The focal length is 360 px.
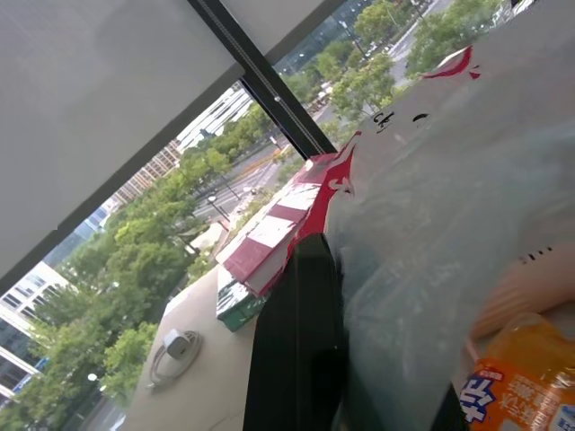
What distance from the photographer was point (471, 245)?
0.076 meters

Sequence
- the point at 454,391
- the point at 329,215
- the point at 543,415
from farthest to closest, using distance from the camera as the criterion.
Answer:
the point at 543,415 > the point at 329,215 > the point at 454,391

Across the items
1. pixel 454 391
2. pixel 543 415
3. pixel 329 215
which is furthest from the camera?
pixel 543 415

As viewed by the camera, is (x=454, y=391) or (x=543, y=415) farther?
(x=543, y=415)

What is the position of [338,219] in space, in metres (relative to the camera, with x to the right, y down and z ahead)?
(0.013, 0.000, 0.087)

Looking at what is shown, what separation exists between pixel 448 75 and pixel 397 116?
0.023 m

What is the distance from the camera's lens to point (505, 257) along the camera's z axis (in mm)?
78

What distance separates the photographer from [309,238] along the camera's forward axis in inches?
3.18

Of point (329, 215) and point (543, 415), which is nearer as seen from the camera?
point (329, 215)

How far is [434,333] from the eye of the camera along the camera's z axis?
0.208 ft

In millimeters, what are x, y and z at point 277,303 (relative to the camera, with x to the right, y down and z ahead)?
(-2, 17, 70)

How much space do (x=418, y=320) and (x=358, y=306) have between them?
0.011 meters

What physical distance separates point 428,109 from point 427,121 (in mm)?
11

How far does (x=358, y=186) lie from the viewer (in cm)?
10.3

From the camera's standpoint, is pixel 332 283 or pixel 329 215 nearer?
pixel 332 283

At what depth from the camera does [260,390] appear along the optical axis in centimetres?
6.1

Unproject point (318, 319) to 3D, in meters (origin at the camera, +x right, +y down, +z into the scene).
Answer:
(0.006, 0.018, 0.063)

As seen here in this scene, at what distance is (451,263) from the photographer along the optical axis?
7.3 centimetres

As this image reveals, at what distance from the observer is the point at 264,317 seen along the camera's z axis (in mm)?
70

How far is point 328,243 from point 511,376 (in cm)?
16.7

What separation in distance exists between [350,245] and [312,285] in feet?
0.052

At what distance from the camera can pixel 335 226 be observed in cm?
8.5
